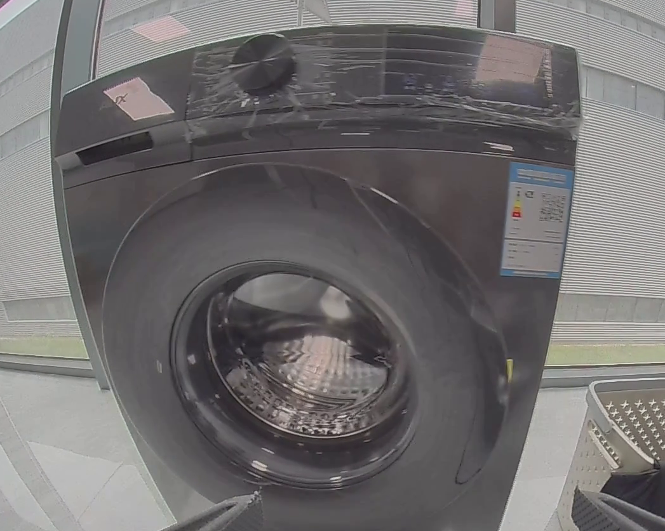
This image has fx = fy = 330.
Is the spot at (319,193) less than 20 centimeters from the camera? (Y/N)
N.
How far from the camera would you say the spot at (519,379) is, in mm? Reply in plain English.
The estimated depth of the spot at (519,379) from the camera is 313 millimeters.
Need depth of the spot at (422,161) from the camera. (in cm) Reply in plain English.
The z-distance from the camera to the spot at (422,161) is 28.8 centimeters.
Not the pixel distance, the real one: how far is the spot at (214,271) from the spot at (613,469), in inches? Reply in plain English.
Taking depth into account, the spot at (214,271) and the spot at (613,469) are 25.1 inches apart.
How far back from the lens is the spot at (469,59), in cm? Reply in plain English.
The spot at (469,59) is at a depth of 26.1 centimeters.
